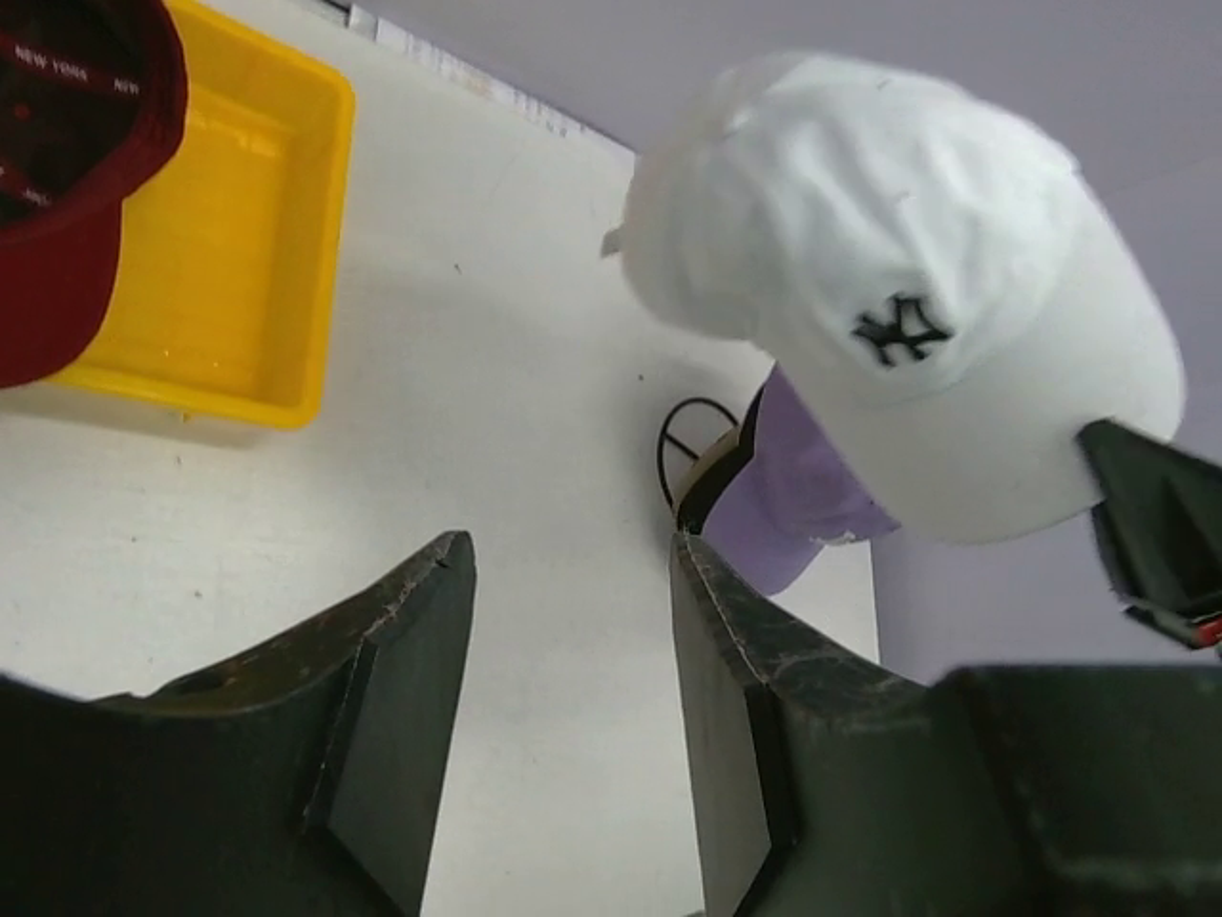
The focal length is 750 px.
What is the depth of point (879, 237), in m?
0.289
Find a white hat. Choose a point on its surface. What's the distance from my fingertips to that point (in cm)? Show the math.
Where the fingertips would meet: pixel (569, 550), depth ≈ 14.9 cm
White hat: pixel (854, 218), depth ≈ 28.9 cm
Ahead = object depth - fingertip depth = 28.9 - 14.9 = 14.0 cm
Right of the fingertips ≈ 10.5 cm
Down from the fingertips ≈ -11.2 cm
Straight-line distance = √(ahead² + right² + down²) = √(14.0² + 10.5² + (-11.2)²) = 20.8 cm
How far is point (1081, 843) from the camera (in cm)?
2.9
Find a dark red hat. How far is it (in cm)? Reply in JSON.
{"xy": [90, 67], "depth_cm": 41.6}
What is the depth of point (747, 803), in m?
0.072
